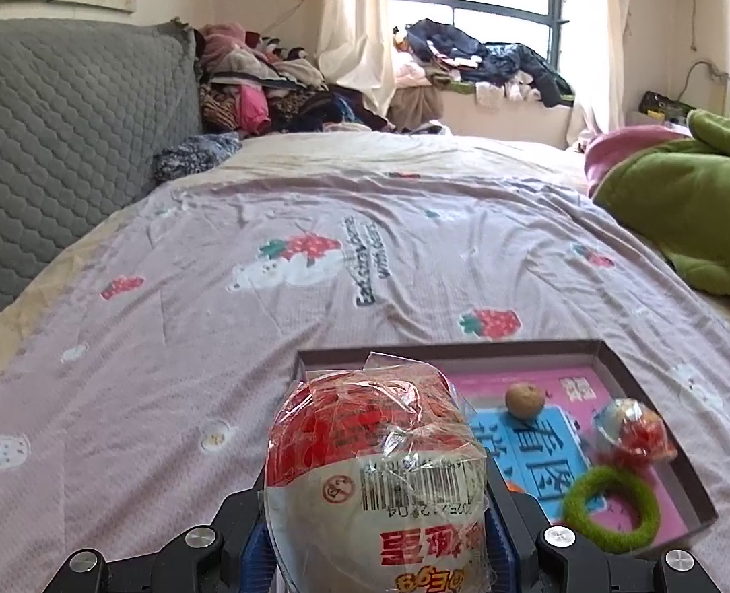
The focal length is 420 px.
**Question:** Would the point at <47, 271> be farther from the viewpoint than the point at <465, 291>? True or false?
**Answer:** True

**Question:** How far from the point at <472, 379> is the point at <480, 200>? Reply in plain English.
**Answer:** Straight line: 51.0 centimetres.

**Question:** How much larger is the depth of the point at <472, 379> than that of the point at <533, 394>? Reply in plain English.
**Answer:** I'd say 5.3 centimetres.

**Question:** Looking at this photo, what's the depth of the point at <275, 396>? Reply in plain English.
**Answer:** Close to 34.2 centimetres.

**Question:** camera to the point at <473, 348> distance pls
Reply in plain English.
**Answer:** 36.6 centimetres or so.

